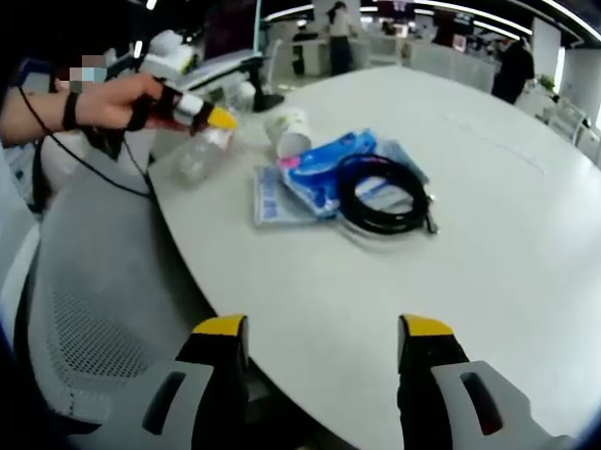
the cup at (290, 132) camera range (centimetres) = 27.9
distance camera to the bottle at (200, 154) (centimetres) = 29.5
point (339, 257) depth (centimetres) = 20.6
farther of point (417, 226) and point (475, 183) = point (475, 183)
